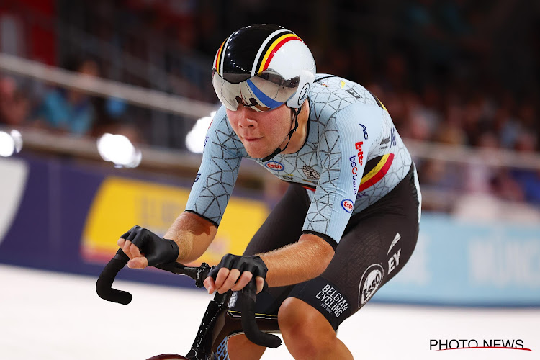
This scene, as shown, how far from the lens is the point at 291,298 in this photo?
5543mm

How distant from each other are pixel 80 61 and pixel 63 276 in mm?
2636

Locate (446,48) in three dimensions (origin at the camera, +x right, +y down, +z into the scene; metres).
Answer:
(3.44, -2.57, 27.00)

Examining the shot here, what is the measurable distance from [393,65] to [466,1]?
5.59 metres

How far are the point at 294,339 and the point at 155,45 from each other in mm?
11832

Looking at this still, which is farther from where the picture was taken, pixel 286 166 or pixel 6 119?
pixel 6 119

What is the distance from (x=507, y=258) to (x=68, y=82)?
5589mm

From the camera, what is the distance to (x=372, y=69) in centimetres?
2319

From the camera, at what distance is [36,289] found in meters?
10.6

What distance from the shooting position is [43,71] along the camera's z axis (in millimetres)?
11766

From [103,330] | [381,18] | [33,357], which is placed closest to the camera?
[33,357]

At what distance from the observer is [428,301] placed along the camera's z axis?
14.0 metres

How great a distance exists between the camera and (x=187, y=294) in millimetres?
12836

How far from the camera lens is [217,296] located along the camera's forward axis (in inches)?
218

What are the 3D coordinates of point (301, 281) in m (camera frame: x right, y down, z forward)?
(0.11, 0.36, 4.87)

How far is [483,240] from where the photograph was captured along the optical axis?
1477cm

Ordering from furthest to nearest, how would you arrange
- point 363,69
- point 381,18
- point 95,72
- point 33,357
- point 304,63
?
point 381,18 → point 363,69 → point 95,72 → point 33,357 → point 304,63

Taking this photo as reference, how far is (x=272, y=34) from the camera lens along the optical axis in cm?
512

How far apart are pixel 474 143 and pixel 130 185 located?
931 centimetres

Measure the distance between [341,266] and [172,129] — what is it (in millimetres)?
7324

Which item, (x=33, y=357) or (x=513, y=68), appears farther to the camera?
(x=513, y=68)

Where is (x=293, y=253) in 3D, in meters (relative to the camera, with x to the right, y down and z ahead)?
(0.08, 0.26, 4.84)

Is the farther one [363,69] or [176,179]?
[363,69]
